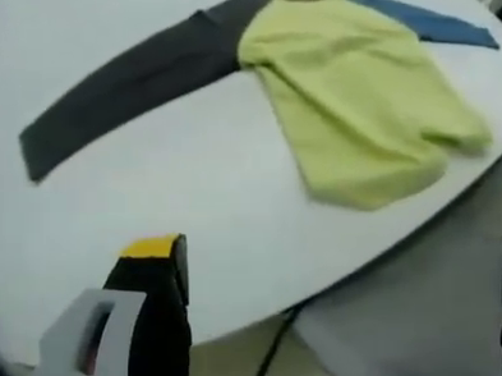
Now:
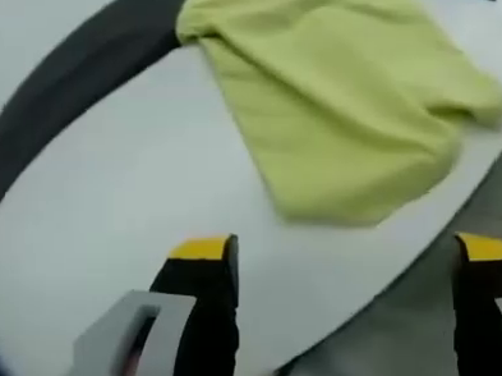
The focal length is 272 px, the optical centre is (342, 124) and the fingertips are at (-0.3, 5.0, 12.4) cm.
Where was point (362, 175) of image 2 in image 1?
[369, 176]
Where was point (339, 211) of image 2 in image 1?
[351, 198]
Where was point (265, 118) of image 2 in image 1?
[303, 129]
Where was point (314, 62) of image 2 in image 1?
[341, 93]
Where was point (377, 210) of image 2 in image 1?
[378, 201]
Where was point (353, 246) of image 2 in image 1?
[355, 224]
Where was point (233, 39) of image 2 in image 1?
[283, 70]
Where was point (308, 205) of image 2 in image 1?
[329, 191]
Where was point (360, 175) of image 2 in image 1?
[368, 176]
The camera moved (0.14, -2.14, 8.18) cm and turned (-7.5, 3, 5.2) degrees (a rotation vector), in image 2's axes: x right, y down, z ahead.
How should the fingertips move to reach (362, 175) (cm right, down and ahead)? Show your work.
Same point in image 1: (369, 176)
Lens distortion: small
Corrected for the turn = (369, 176) rotated by (7.5, -3, -5.2) degrees = (357, 138)
Shift in y = 138 - 175 = -37 px
Pixels from centre = 138 - 124 = 14 px
Depth = (focal length · move down - pixels from centre · move ahead) / shift = (272 · (-2.14) - 14 · 8.18) / (-37) = (-582.08 - 114.52) / (-37) = -696.6 / (-37) = 18.8 cm
Right of the camera = (x - centre x) · depth / focal length = (362 - 342) · 18.8 / 272 = 1.4 cm
Down from the camera = (y - centre y) · depth / focal length = (175 - 124) · 18.8 / 272 = 3.5 cm
From the fingertips = (right, down, depth) - fingertips = (1.4, 3.5, 18.8) - (-0.3, 5.0, 12.4) = (1.7, -1.5, 6.4) cm
Between the fingers? no
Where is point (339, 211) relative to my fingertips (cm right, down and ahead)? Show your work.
Same point in image 1: (351, 198)
Lens distortion: small
Corrected for the turn = (351, 198) rotated by (7.5, -3, -5.2) degrees = (342, 160)
Shift in y = 160 - 211 = -51 px
Pixels from centre = 160 - 124 = 36 px
Depth = (focal length · move down - pixels from centre · move ahead) / shift = (272 · (-2.14) - 36 · 8.18) / (-51) = (-582.08 - 294.48) / (-51) = -876.56 / (-51) = 17.2 cm
Right of the camera ≈ -0.2 cm
Down from the camera ≈ 5.7 cm
From the fingertips = (right, down, depth) - fingertips = (-0.2, 5.7, 17.2) - (-0.3, 5.0, 12.4) = (0.1, 0.7, 4.8) cm
Between the fingers? no
